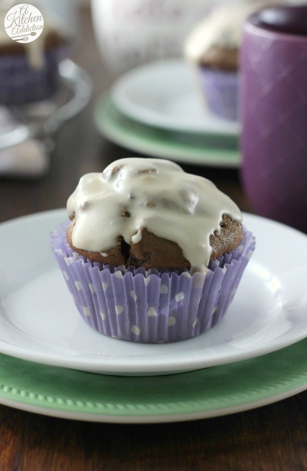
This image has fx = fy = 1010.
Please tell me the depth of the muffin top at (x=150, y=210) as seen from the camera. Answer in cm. Estimated at 35.6 cm.
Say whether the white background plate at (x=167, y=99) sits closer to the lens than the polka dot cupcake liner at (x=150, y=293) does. No
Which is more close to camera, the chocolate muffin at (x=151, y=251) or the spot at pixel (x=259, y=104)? the chocolate muffin at (x=151, y=251)
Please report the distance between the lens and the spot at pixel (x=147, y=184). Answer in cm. 36.1 cm from the camera.
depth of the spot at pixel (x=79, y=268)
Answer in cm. Approximately 36.5 cm.
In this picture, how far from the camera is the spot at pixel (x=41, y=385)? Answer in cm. I'd say 33.2 cm.
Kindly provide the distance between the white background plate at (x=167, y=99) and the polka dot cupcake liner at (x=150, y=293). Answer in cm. Somewhere around 25.0 cm.
